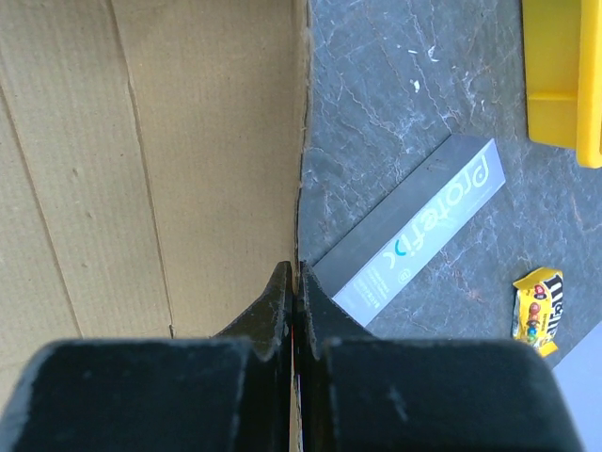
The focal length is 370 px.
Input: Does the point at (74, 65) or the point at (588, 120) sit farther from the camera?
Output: the point at (588, 120)
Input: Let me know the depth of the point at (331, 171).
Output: ~25.2 cm
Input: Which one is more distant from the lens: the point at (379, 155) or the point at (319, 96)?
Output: the point at (379, 155)
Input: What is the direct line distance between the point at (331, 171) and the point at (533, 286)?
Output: ~29.8 cm
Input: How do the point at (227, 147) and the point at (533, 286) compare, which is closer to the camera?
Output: the point at (227, 147)
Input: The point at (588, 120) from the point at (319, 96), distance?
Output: ~20.8 cm
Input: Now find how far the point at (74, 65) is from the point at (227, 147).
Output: ~8.3 cm
